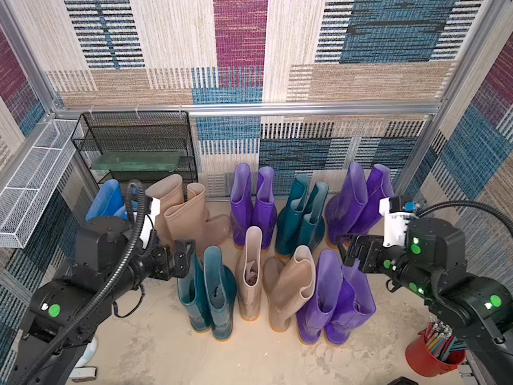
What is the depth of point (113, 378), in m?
0.823
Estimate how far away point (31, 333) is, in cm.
37.6
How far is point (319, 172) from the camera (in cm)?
120.0
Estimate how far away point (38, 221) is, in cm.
72.1
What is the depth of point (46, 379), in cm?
36.4
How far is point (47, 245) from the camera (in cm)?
92.9
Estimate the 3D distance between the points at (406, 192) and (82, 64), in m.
1.193
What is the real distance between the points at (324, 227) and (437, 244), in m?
0.683
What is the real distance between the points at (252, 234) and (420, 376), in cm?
57.7
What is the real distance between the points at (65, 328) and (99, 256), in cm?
9.3
